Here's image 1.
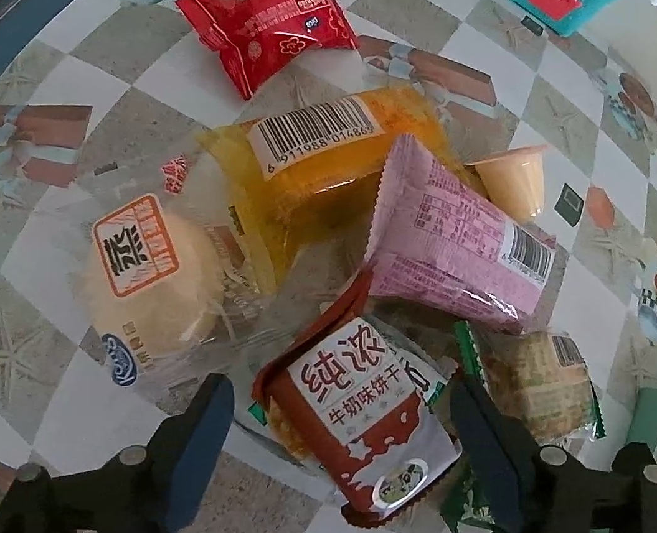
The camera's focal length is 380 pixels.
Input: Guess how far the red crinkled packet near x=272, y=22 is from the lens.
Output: Approximately 15.2 centimetres.
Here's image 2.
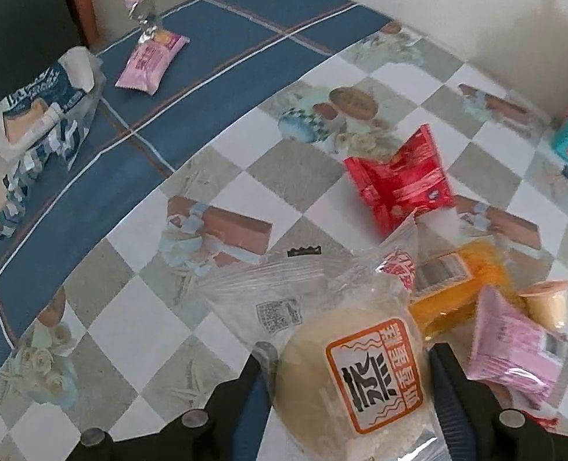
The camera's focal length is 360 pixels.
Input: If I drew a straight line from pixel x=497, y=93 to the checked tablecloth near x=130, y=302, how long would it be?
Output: Approximately 44.5 centimetres.
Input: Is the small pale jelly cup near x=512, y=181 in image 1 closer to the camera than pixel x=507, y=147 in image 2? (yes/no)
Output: Yes.
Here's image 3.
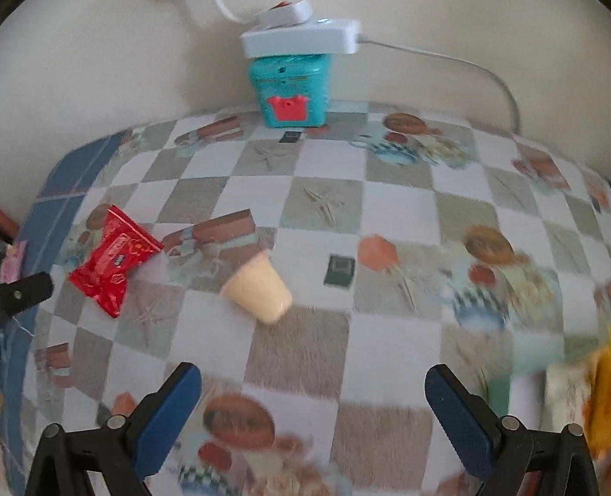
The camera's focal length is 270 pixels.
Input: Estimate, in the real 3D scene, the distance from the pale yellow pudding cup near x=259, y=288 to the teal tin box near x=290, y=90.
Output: Approximately 20.3 centimetres.
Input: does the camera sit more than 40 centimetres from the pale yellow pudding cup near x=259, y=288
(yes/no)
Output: No.
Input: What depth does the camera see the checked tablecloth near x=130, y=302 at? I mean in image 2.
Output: Approximately 24.8 centimetres.
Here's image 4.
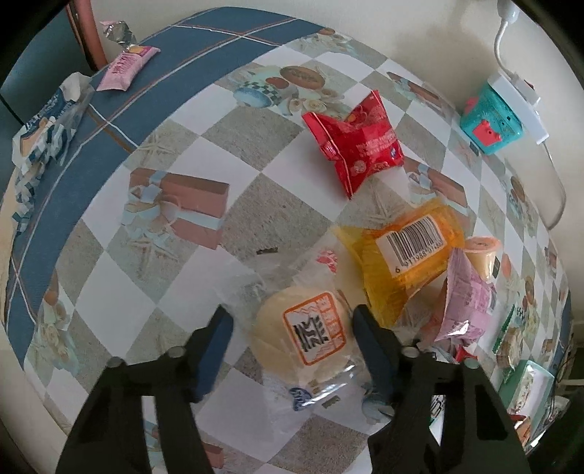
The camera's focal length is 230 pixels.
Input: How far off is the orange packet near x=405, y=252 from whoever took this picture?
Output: Approximately 11.4 centimetres.
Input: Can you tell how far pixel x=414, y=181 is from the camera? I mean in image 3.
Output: Approximately 23.3 centimetres.
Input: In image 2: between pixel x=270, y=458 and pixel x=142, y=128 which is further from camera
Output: Pixel x=142, y=128.
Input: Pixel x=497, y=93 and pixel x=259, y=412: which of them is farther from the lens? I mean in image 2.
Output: Pixel x=497, y=93.
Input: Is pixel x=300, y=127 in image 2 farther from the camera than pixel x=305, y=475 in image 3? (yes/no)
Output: Yes.
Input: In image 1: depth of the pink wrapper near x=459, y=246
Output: Approximately 13.0 centimetres.
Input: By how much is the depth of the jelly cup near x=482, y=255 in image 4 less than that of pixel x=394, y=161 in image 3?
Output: 11.1 centimetres.
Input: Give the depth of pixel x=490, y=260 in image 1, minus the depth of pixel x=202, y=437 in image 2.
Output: 6.5 centimetres.
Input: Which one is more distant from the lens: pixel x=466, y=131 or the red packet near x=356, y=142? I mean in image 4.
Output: Pixel x=466, y=131.
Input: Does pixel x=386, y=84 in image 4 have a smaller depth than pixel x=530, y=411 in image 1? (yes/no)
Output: No.
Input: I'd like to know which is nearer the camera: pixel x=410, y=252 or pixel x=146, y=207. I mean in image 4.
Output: Pixel x=410, y=252.
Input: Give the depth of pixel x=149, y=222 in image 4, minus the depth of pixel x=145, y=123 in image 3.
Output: -22.3 centimetres.
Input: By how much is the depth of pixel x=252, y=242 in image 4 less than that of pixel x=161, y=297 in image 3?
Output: 5.3 centimetres.
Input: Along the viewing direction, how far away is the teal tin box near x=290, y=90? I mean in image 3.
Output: Approximately 24.1 centimetres.
